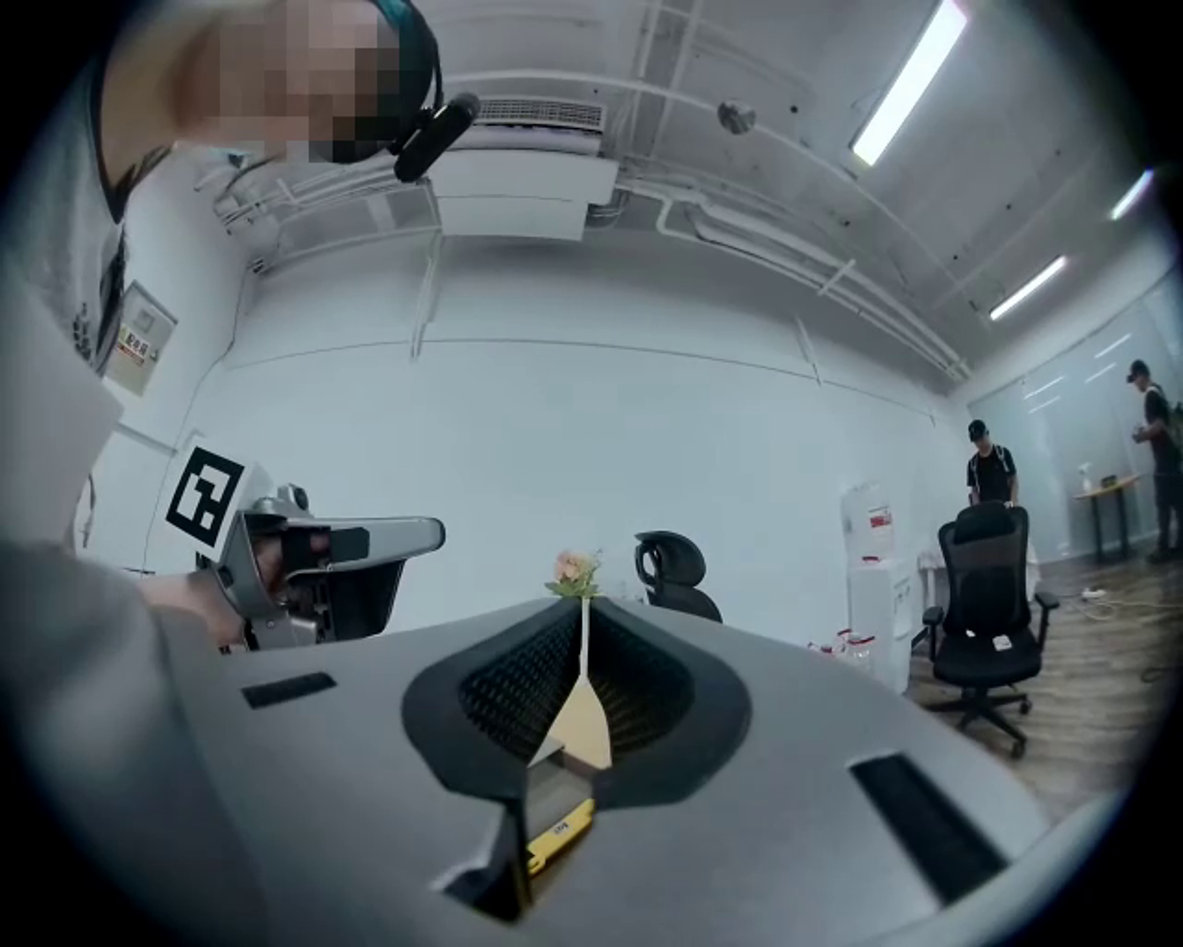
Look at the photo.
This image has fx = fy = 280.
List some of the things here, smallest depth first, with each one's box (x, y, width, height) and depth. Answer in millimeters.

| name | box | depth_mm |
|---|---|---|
| pink flower bouquet | [545, 551, 56, 46] | 666 |
| black office chair | [634, 531, 89, 90] | 785 |

